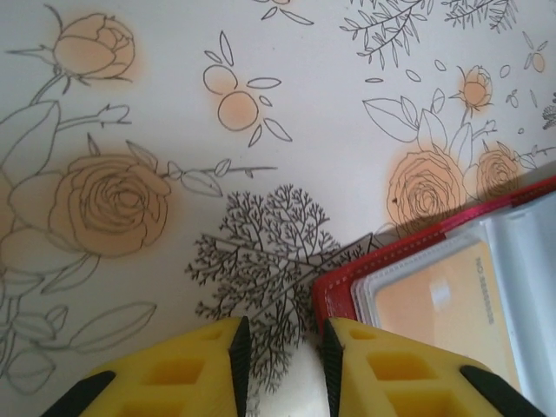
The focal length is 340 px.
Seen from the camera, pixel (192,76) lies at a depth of 0.094 metres.
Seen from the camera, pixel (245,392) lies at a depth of 0.087 metres.
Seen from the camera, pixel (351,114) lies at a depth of 0.115 metres.
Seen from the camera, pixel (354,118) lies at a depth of 0.115 metres.
